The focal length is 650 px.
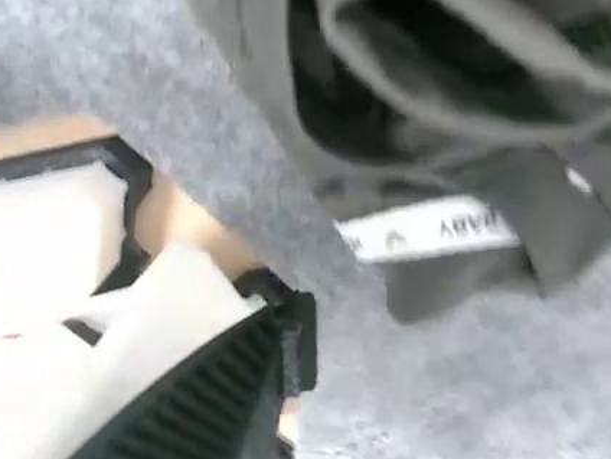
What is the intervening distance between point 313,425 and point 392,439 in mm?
26

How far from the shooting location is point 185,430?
0.094m

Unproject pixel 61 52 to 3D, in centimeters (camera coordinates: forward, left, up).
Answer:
(16.0, 5.8, 4.2)

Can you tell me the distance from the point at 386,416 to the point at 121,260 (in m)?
0.092

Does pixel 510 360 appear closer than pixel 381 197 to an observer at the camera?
No

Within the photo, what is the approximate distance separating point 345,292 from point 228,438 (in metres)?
0.086

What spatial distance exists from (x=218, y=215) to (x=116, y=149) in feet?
0.100

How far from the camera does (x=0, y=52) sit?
16.4 centimetres

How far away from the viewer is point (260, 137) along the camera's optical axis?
0.159 metres

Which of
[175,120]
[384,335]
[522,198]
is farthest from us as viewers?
[384,335]

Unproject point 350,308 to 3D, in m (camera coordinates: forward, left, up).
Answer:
(0.181, -0.013, -0.022)

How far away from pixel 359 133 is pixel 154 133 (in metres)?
0.059

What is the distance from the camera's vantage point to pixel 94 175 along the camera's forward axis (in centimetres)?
16.9

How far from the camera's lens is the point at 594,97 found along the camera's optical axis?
120 millimetres

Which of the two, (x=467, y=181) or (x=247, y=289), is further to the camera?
(x=247, y=289)

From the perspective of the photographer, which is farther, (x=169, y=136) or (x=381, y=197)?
(x=169, y=136)

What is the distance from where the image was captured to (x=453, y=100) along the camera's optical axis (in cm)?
11.9

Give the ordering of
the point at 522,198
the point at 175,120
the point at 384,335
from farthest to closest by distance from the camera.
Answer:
the point at 384,335 → the point at 175,120 → the point at 522,198

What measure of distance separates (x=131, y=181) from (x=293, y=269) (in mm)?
48

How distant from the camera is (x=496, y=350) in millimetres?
180

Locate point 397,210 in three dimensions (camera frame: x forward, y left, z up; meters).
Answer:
(0.131, -0.019, 0.004)

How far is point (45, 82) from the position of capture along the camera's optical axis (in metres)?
0.165

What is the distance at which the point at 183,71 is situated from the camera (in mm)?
155
